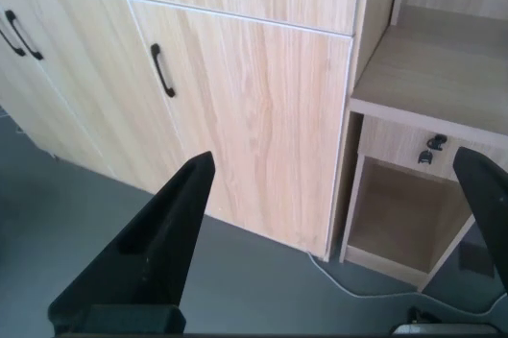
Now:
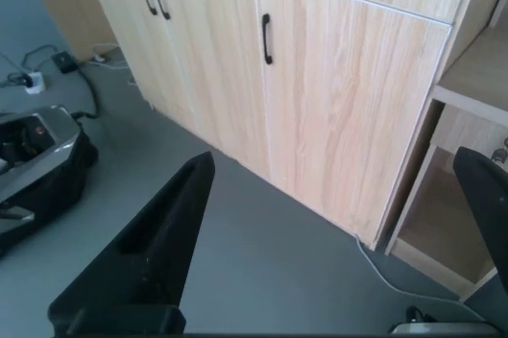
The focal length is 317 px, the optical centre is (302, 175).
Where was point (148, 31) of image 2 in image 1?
[19, 73]
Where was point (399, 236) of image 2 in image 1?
[349, 243]
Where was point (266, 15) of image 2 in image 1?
[155, 46]
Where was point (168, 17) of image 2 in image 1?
[40, 57]
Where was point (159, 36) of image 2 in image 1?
[37, 79]
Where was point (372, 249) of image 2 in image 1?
[325, 260]
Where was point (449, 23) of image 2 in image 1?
[350, 35]
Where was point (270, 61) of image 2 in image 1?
[172, 94]
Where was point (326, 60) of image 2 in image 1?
[232, 86]
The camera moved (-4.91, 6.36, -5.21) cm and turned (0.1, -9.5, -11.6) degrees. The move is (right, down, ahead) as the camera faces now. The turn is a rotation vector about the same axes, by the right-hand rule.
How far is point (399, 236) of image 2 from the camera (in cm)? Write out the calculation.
Same point in image 1: (349, 243)
Lens distortion: small
With the camera's turn undone = (349, 243) rotated by (-0.1, 9.5, 11.6) degrees = (389, 260)
Parallax in y = 260 - 236 = 24 px
Pixels from centre = 260 - 175 = 85 px
Depth = (focal length * move down - pixels from centre * move ahead) / parallax = (317 * 6.36 - 85 * (-5.21)) / 24 = (2016.12 - (-442.85)) / 24 = 2458.97 / 24 = 102.5 cm
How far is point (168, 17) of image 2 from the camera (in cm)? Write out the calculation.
Same point in image 1: (40, 57)
Lens distortion: small
With the camera's turn undone = (40, 57) rotated by (-0.1, 9.5, 11.6) degrees = (143, 30)
Parallax in x = 143 - 168 = -25 px
Pixels from centre = 143 - 302 = -159 px
Depth = (focal length * move right - pixels from centre * move ahead) / parallax = (317 * (-4.91) - (-159) * (-5.21)) / (-25) = (-1556.47 - 828.39) / (-25) = -2384.86 / (-25) = 95.4 cm
